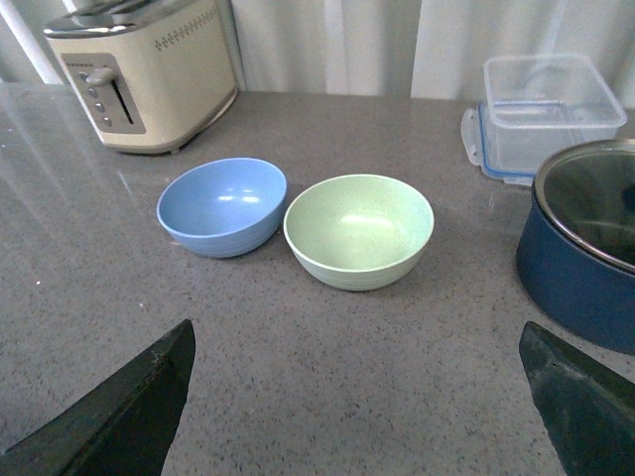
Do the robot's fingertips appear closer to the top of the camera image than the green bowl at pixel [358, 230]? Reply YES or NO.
NO.
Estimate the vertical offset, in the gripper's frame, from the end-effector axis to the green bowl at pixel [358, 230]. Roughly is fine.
12 centimetres down.
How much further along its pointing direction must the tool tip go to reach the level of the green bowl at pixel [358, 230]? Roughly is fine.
Approximately 28 centimetres.
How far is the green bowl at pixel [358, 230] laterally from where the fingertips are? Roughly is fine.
3 centimetres right.
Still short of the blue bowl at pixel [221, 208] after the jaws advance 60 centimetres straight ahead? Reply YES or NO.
NO.
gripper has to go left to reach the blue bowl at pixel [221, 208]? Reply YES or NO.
YES.
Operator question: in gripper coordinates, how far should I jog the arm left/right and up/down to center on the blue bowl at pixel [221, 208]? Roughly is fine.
12 centimetres left / 12 centimetres down.
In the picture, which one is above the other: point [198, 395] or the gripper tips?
The gripper tips.
